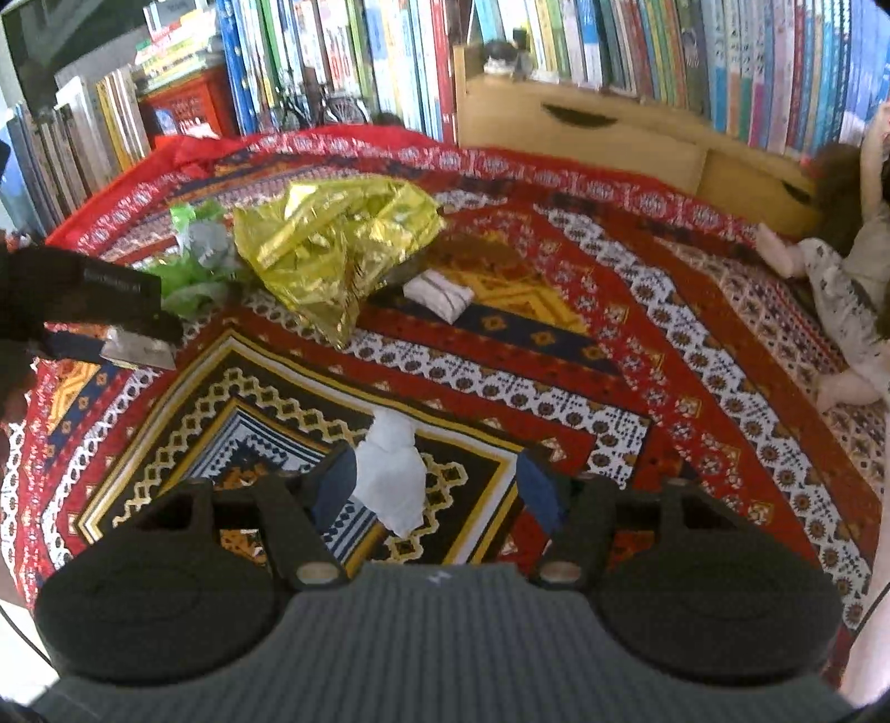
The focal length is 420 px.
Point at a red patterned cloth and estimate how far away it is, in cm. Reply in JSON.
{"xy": [616, 340], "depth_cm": 25.0}
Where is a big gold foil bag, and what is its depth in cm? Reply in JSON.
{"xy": [322, 244], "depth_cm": 27.1}
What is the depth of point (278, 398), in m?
0.240
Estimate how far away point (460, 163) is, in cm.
40.4
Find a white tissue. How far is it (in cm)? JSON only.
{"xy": [390, 470], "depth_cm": 18.7}
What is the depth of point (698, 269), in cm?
28.5
